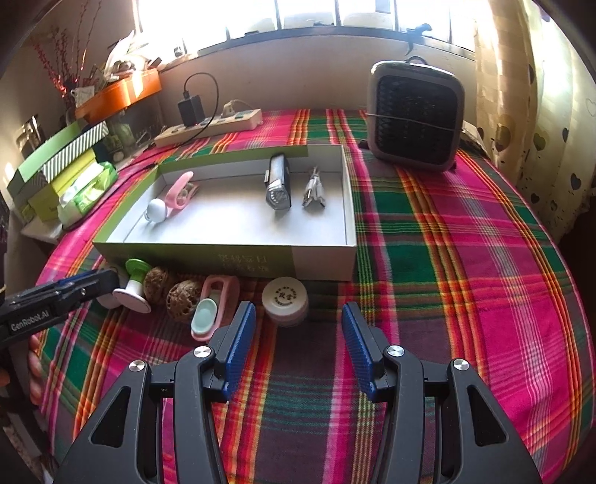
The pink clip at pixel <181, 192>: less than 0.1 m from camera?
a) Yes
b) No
b
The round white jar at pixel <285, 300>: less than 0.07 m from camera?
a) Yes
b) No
b
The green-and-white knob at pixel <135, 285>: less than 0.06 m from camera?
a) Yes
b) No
b
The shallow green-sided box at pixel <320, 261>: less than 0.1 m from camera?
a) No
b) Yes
a
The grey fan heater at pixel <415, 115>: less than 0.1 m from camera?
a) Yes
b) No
b
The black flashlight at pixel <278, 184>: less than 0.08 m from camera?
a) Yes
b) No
b
